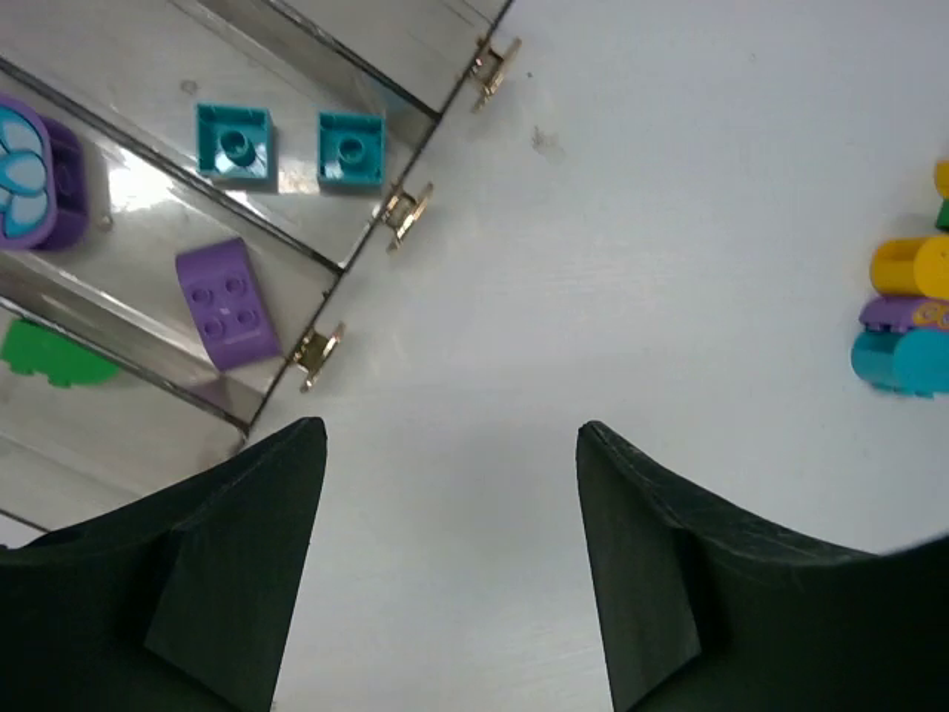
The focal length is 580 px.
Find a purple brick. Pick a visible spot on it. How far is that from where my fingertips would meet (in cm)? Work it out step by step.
Where the fingertips would meet: pixel (447, 431), depth ≈ 14.9 cm
Purple brick: pixel (226, 304), depth ≈ 27.3 cm
Ahead = object depth - fingertip depth = 27.3 - 14.9 = 12.4 cm
Right of the fingertips ≈ -10.9 cm
Down from the fingertips ≈ -4.5 cm
Straight-line distance = sqrt(ahead^2 + right^2 + down^2) = sqrt(12.4^2 + (-10.9)^2 + (-4.5)^2) = 17.1 cm
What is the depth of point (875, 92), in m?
0.357
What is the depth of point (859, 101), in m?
0.355
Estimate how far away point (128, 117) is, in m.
0.274
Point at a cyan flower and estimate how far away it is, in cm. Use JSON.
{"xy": [28, 171], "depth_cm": 24.0}
